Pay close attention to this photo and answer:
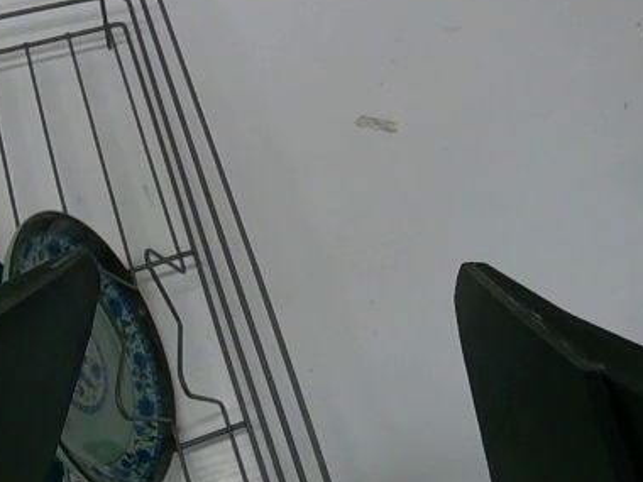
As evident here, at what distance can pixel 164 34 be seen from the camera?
0.505 metres

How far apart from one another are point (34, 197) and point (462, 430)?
1.042 feet

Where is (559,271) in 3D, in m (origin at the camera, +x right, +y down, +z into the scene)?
(0.165, 0.021, 0.468)

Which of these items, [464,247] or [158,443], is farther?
[464,247]

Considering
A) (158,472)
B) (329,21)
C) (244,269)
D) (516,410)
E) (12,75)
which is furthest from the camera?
(329,21)

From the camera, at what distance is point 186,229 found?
1.469 feet

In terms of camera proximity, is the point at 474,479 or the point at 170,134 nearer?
the point at 474,479

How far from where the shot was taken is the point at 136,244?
440 millimetres

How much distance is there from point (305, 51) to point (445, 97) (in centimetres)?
11.5

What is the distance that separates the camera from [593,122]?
1.703 ft

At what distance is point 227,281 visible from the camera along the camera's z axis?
1.437 feet

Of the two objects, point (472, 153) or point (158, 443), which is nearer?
point (158, 443)

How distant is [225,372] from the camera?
1.366 feet

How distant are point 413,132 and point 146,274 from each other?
220 millimetres

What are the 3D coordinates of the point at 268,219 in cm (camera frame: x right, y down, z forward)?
(-3.7, -1.6, 45.8)

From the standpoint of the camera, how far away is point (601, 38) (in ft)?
1.811

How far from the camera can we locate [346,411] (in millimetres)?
416

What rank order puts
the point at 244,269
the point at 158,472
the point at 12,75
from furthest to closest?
1. the point at 12,75
2. the point at 244,269
3. the point at 158,472

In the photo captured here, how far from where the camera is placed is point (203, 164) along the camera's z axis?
0.468 m

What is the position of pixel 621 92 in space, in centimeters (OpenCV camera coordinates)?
(24.2, -12.0, 53.4)

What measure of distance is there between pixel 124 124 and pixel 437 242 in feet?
0.783

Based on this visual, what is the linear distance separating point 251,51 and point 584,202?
0.275 m

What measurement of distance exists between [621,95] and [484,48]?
11.5 cm
